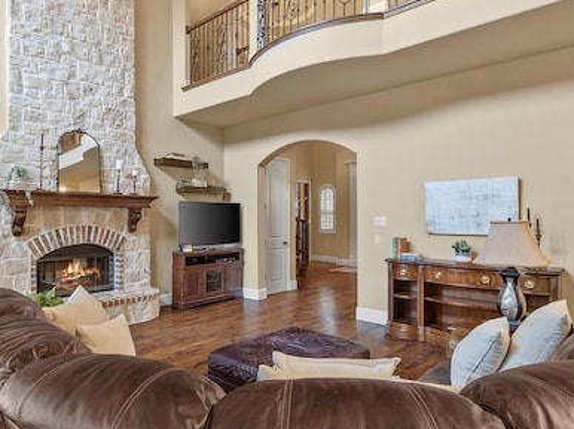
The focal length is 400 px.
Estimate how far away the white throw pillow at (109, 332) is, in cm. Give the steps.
Endpoints: (77, 334), (131, 334)
Real size ≈ 28.6 cm
Size in pixels = 131 - 77 = 54 px
Depth = focal length × real size / size in pixels = 400 × 28.6 / 54 = 211.9 cm
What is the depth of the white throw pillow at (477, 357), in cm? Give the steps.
Endpoints: (450, 365), (511, 337)
Real size ≈ 30.8 cm
Size in pixels = √((511 - 450)² + (365 - 337)²) = 67 px
Depth = focal length × real size / size in pixels = 400 × 30.8 / 67 = 183.9 cm
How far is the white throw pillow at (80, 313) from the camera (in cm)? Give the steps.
Endpoints: (56, 325), (99, 300)
Real size ≈ 28.4 cm
Size in pixels = √((99 - 56)² + (325 - 300)²) = 50 px
Depth = focal length × real size / size in pixels = 400 × 28.4 / 50 = 227.2 cm
